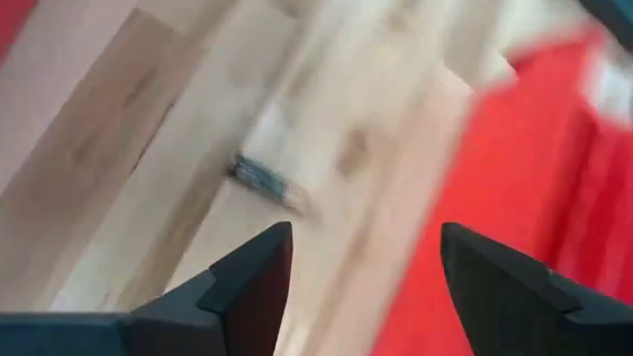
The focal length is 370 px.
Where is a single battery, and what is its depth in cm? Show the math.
Location: (262, 179)
Endpoints: (233, 163), (306, 206)
Span in pixels = sqrt((306 - 233)^2 + (206 - 163)^2) = 85 px
Actual span: about 5.1 cm
Distance from the camera = focal length * actual span / span in pixels = 370 * 5.1 / 85 = 22.2 cm
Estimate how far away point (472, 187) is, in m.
0.229
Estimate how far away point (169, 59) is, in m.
0.203
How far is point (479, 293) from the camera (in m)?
0.083
